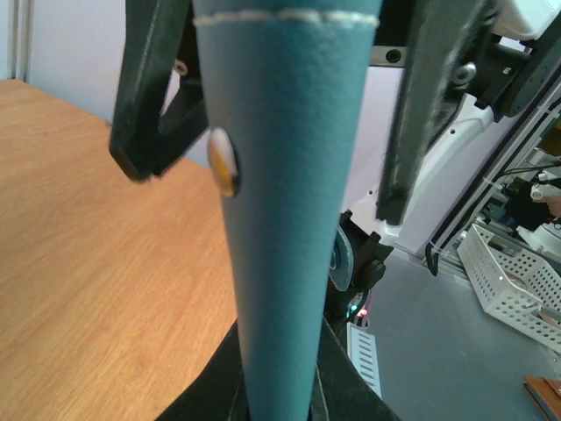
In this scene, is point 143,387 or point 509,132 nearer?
point 143,387

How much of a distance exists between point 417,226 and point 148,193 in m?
0.573

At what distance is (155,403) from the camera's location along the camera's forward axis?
1.024 ft

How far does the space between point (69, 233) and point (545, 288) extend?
997 mm

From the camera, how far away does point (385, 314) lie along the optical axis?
55.9 centimetres

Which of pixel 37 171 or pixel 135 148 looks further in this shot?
pixel 37 171

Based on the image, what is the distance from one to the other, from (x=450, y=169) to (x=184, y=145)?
2.349 ft

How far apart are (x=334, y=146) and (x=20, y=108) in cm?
79.5

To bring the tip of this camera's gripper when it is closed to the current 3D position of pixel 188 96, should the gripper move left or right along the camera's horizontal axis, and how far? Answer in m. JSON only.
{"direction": "left", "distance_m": 0.033}

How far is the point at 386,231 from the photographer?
419 millimetres

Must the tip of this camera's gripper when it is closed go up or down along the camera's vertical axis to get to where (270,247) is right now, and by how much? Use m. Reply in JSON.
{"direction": "up", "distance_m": 0.028}

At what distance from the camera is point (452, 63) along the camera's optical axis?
7.3 cm

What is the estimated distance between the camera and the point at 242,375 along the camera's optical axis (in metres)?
0.062

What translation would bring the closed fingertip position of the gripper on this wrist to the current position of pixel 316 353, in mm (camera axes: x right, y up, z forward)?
(6, 8, -35)

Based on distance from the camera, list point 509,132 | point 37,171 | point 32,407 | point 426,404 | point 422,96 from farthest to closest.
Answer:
point 509,132 > point 37,171 > point 426,404 > point 32,407 > point 422,96

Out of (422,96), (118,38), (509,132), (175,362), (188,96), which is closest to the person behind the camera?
(422,96)

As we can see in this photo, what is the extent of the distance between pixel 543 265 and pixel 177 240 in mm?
911

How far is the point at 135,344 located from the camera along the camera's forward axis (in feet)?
1.153

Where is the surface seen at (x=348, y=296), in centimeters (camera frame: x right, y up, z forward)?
(9.7, -12.1, 47.2)

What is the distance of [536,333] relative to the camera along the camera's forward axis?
665mm

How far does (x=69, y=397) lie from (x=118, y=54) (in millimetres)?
660

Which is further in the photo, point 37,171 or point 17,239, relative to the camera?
point 37,171

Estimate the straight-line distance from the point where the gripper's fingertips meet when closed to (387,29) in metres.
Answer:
0.118

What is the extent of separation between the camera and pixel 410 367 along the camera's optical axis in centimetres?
48.0

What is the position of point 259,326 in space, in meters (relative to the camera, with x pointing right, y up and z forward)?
(-0.003, -0.018, 0.053)

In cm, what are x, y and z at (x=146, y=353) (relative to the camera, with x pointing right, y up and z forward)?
(-13.3, -14.9, 34.7)

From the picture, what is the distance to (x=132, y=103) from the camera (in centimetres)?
8.5
